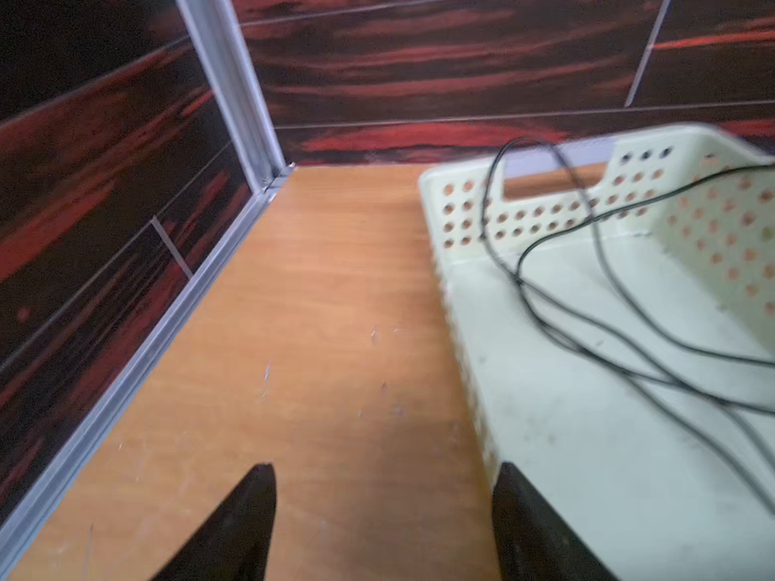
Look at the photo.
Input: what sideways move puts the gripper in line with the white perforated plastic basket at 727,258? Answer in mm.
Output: 242 mm to the right
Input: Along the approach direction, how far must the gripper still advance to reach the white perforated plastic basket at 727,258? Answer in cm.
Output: about 15.2 cm
